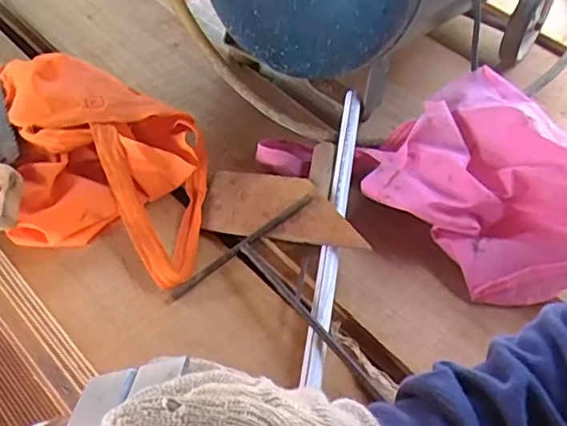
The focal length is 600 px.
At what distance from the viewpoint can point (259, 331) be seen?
590 mm

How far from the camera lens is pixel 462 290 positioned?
0.628 metres

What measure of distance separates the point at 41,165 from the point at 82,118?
0.072 m

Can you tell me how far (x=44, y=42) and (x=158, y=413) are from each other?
2.609ft

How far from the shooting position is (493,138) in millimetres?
691

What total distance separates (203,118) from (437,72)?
19.68 inches

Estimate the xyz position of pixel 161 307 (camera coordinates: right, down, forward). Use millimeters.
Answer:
(-124, 96, 603)

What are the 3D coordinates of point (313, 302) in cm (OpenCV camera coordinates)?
(3.1, 9.1, 60.8)

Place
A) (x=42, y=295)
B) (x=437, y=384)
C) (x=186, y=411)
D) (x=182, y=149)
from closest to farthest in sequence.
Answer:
(x=186, y=411)
(x=437, y=384)
(x=42, y=295)
(x=182, y=149)

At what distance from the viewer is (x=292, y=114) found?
830 millimetres

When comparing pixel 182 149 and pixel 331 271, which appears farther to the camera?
pixel 182 149

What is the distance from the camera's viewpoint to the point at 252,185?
689 millimetres

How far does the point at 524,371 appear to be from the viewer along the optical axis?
0.321 metres

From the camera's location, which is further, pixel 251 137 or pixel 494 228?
pixel 251 137

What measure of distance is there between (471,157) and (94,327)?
0.452m

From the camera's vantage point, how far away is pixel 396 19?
65.0 cm

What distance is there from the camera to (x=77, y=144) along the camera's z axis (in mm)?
662

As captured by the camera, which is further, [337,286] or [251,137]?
[251,137]

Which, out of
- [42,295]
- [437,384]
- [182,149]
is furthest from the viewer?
[182,149]

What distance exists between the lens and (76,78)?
28.59 inches

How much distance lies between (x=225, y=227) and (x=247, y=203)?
38 millimetres

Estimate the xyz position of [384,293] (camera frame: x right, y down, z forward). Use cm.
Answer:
(10.6, 8.4, 62.2)

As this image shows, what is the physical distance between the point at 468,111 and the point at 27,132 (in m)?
0.511
